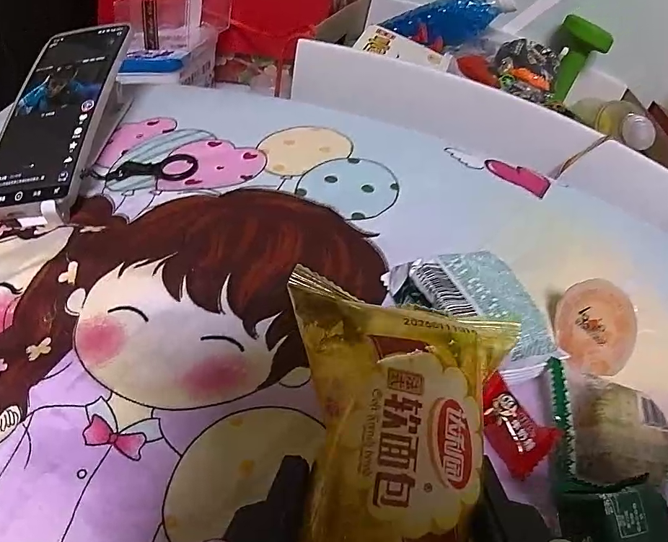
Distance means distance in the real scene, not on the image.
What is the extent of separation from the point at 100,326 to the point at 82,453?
0.182 feet

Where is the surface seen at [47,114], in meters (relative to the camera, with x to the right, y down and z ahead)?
(-0.188, -0.112, 0.236)

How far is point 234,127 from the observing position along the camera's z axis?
297mm

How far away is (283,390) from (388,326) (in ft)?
0.235

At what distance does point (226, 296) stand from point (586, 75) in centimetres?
62.8

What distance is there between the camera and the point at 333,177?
0.265 m

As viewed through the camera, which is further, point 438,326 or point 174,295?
point 174,295

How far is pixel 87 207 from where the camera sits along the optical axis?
0.228 metres

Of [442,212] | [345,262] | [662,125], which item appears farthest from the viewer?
[662,125]

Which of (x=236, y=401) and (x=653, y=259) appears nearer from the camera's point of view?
(x=236, y=401)

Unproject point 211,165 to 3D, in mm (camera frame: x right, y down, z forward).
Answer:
(-75, -67, 262)

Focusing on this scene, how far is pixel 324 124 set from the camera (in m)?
0.311

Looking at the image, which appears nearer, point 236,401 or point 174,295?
point 236,401

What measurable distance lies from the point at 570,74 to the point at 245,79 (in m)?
0.431

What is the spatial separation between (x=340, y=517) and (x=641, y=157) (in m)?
0.397

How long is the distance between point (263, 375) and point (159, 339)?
0.152 ft

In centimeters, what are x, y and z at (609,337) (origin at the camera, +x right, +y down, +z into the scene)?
(13.4, 2.8, 18.5)

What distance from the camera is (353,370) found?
0.103m

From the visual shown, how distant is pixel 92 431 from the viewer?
14.1cm

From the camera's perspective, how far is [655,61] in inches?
19.09

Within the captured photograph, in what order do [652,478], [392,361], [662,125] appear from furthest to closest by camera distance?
1. [662,125]
2. [652,478]
3. [392,361]

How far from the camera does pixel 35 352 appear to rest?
15.7 centimetres

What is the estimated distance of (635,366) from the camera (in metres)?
0.201
